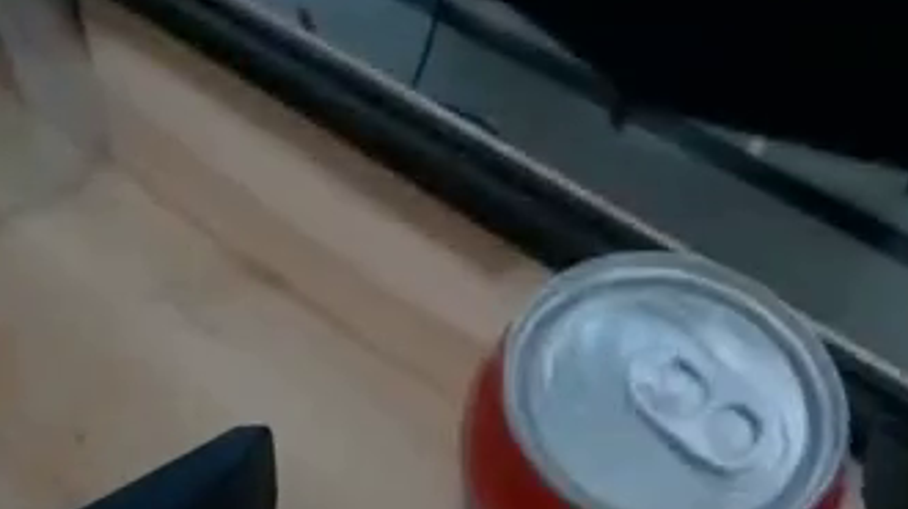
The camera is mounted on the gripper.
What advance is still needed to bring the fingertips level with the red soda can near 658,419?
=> 1.1 inches
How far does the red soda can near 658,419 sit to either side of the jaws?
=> Right: 0.8 inches
